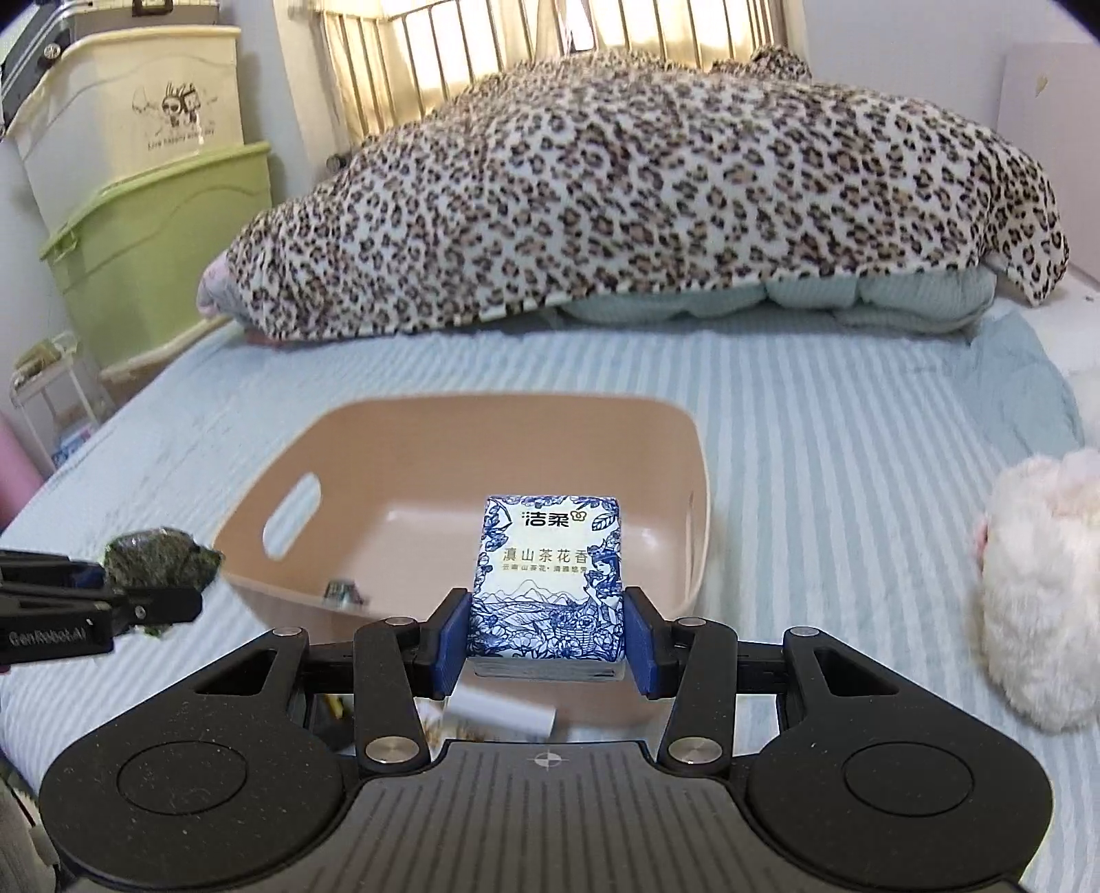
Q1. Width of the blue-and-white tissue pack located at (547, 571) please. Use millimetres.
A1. The blue-and-white tissue pack located at (547, 571): about 40 millimetres.

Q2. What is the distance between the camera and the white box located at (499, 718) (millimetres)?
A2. I'd estimate 254 millimetres.

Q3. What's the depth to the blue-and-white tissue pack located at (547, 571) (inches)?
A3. It's 5.4 inches away.

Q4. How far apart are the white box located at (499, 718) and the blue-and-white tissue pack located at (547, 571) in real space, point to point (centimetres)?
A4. Estimated: 15.7 centimetres.

